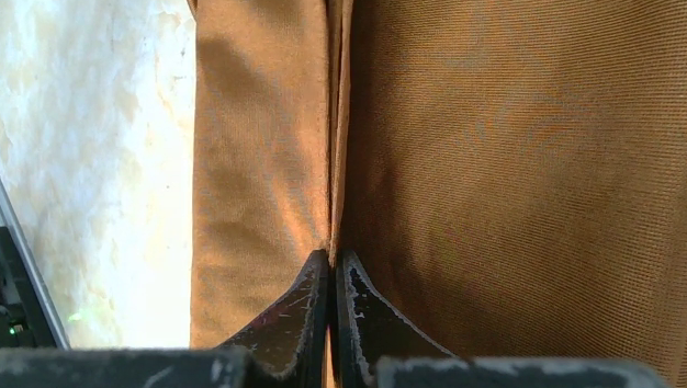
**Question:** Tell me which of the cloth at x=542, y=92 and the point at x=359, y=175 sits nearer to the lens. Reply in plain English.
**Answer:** Looks like the cloth at x=542, y=92.

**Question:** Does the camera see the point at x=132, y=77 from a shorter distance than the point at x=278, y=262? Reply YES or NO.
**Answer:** NO.

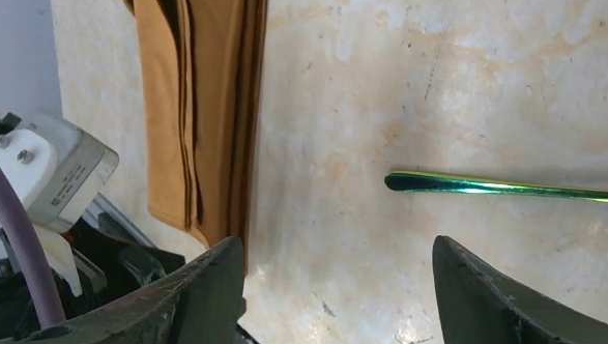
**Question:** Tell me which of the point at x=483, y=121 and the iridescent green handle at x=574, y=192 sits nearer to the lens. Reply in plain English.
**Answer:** Looks like the iridescent green handle at x=574, y=192.

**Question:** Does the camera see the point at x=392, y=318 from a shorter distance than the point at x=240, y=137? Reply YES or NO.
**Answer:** YES.

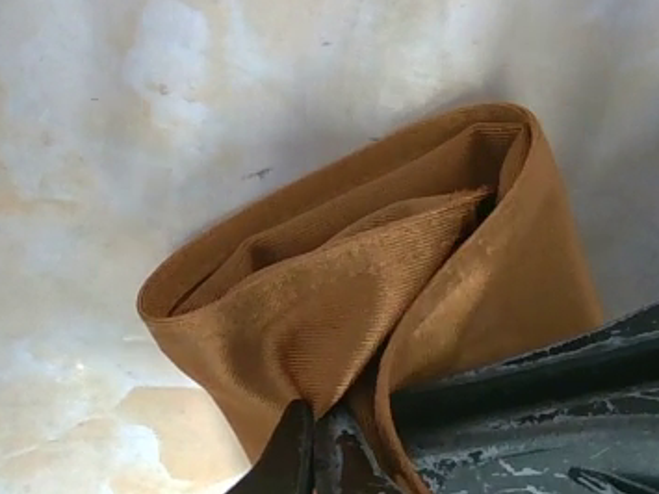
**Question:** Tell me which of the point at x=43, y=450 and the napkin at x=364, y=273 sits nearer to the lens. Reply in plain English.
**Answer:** Looks like the napkin at x=364, y=273.

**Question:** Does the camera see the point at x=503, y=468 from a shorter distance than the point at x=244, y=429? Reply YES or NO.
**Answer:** YES.

